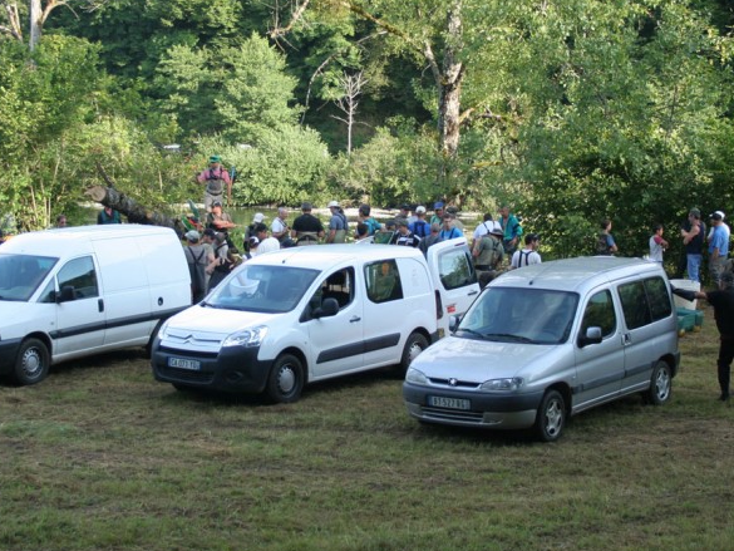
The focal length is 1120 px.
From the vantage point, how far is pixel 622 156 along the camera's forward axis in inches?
854

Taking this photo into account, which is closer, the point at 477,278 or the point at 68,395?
the point at 68,395

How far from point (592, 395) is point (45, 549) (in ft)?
20.4

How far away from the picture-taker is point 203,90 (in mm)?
66654

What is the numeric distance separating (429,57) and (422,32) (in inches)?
33.6

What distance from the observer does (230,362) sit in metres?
12.5

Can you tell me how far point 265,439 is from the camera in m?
11.3

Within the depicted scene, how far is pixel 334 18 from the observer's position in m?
31.7

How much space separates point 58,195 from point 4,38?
5150 millimetres

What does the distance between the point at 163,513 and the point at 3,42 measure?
17.9m

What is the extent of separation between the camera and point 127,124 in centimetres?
2421

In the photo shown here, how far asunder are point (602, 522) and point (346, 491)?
2120 millimetres

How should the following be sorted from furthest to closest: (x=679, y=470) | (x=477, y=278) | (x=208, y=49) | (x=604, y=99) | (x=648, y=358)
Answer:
(x=208, y=49) → (x=604, y=99) → (x=477, y=278) → (x=648, y=358) → (x=679, y=470)

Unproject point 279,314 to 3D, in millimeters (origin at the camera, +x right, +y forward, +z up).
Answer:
(-1020, 12942, -449)

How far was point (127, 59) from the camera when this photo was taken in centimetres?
7083

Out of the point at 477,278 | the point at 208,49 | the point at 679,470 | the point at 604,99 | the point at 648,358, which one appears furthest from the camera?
the point at 208,49

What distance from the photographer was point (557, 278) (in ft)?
40.2

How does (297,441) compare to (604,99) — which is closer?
(297,441)

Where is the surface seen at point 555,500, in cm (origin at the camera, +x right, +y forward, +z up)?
(154, 929, -183)

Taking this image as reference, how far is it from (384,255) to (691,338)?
6316 mm

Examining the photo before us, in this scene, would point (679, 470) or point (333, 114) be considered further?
point (333, 114)

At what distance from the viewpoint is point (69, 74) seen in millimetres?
23414

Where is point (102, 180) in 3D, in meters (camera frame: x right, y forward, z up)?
(-5.64, 23.54, 2.03)
